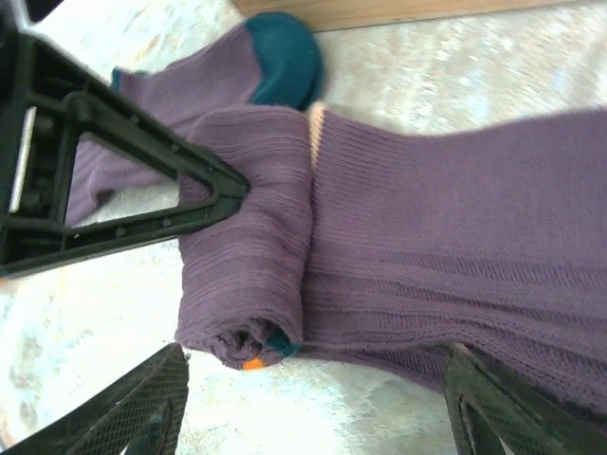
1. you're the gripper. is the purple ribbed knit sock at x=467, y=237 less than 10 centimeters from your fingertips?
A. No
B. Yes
B. Yes
